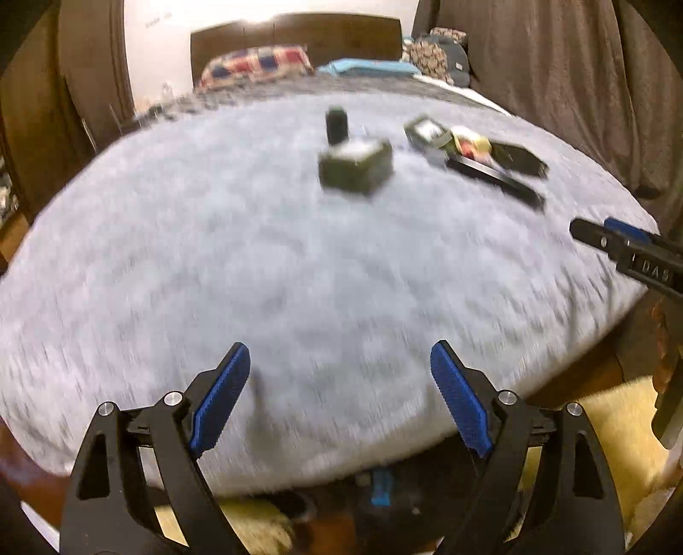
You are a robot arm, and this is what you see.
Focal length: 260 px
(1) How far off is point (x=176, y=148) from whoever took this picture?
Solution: 36.3 cm
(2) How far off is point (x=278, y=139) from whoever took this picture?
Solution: 35.1 cm
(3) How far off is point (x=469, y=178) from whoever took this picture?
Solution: 26.6 cm
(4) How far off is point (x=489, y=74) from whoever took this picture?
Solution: 92.6 cm
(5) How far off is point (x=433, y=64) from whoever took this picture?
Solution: 122.1 cm
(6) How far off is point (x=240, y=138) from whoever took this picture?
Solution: 36.4 cm
